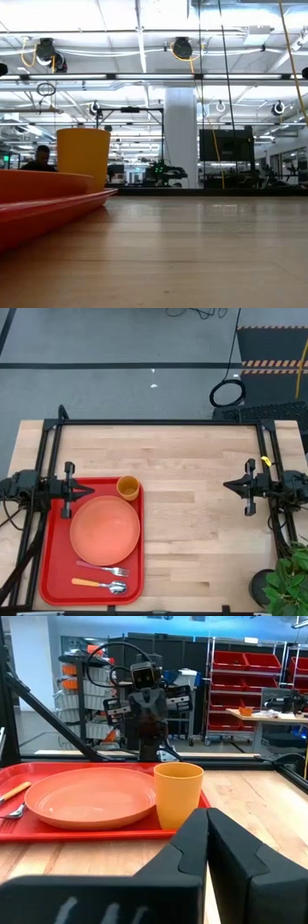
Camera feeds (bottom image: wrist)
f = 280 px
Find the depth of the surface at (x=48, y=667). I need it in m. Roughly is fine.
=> Its depth is about 4.76 m.
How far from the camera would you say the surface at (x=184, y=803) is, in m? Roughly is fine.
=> I'd estimate 0.41 m.
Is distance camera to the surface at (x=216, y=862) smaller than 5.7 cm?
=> No.
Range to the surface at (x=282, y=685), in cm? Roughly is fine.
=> It's about 357 cm away.
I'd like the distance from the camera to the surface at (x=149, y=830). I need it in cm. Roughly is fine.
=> Roughly 45 cm.
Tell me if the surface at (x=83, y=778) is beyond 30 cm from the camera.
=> Yes.
